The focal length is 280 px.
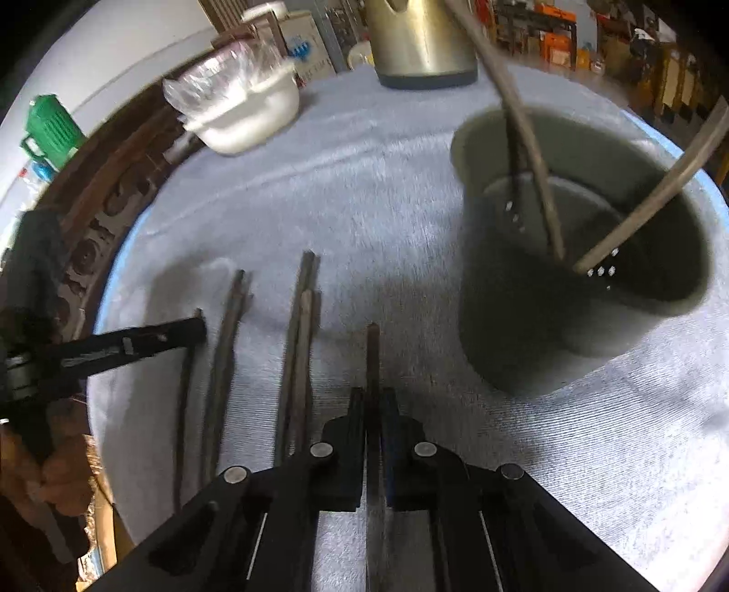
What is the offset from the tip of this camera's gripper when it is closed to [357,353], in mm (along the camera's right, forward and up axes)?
(-7, 18, 20)

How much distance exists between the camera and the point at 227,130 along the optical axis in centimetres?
26.4

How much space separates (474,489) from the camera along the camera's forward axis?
6.0cm

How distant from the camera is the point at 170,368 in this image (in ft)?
0.591

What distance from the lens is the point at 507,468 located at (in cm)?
6.6

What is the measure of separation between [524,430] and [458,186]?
0.545 feet

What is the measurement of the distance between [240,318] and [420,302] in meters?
0.119

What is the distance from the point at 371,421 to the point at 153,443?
183mm

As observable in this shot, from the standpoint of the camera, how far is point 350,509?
2.54 inches

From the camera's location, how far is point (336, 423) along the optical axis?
0.093m

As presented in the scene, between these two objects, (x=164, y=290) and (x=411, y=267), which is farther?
(x=164, y=290)

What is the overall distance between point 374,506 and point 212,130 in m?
0.419

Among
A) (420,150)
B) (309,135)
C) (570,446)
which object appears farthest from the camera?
(309,135)

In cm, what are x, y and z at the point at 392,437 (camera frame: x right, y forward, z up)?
(0.8, 8.5, -3.7)

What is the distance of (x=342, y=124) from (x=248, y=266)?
0.694ft

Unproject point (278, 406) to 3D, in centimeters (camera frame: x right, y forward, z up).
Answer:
(-4.9, 14.3, -4.6)

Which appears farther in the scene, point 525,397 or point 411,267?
point 411,267

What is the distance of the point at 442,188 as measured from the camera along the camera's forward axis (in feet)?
0.602

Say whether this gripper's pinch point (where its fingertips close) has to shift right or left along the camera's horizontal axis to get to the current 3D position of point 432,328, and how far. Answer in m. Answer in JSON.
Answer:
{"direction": "right", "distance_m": 0.032}

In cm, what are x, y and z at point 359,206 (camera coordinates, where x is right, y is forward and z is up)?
(-0.6, 19.4, 8.5)

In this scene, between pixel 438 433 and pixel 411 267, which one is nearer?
pixel 438 433

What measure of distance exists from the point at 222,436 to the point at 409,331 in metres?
0.130

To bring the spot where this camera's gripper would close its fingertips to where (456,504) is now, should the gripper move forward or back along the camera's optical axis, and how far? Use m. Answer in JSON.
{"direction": "back", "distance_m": 0.074}

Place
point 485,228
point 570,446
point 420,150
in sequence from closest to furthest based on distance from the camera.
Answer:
1. point 485,228
2. point 570,446
3. point 420,150

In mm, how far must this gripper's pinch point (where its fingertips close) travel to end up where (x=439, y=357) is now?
39

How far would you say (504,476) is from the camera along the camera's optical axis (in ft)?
0.210

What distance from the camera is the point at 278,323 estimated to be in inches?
6.63
